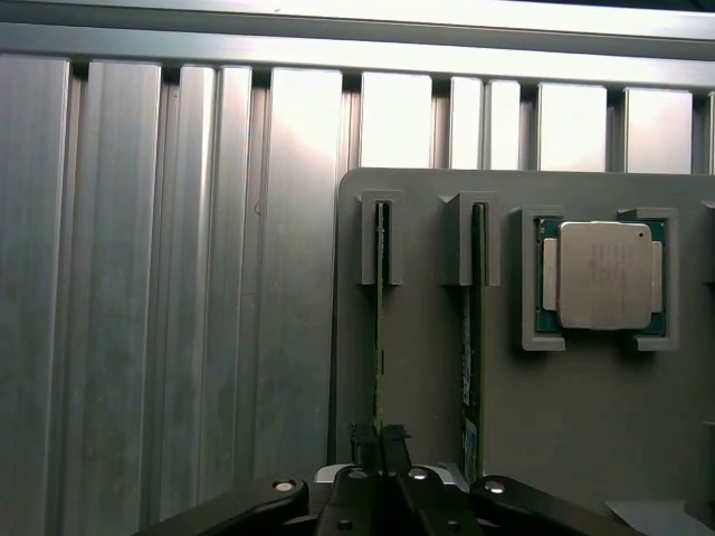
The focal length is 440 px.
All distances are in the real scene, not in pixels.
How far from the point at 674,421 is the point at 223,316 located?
0.199 meters

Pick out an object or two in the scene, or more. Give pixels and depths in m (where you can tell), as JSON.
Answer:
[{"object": "grey holder", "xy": [425, 369], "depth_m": 0.183}, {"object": "CPU", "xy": [603, 275], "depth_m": 0.173}, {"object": "ram", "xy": [380, 336]}]

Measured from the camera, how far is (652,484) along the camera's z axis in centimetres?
18.6

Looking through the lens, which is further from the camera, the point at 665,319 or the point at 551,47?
the point at 551,47

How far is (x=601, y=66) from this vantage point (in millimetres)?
198

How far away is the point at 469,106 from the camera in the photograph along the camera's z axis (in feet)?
0.642

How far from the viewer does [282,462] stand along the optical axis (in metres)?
0.187

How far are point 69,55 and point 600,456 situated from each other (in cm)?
28.7

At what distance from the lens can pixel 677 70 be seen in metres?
0.200

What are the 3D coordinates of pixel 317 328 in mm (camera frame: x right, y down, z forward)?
(-17, 24, 189)

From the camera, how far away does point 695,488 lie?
7.35 inches

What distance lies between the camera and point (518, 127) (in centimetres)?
19.7

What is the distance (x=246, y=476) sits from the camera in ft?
0.614

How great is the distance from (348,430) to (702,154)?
0.203 metres

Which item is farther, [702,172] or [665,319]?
[702,172]

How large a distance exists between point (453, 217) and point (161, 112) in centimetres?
13.5

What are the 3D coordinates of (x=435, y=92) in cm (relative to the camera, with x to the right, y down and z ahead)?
(3.6, -8.2, 19.9)
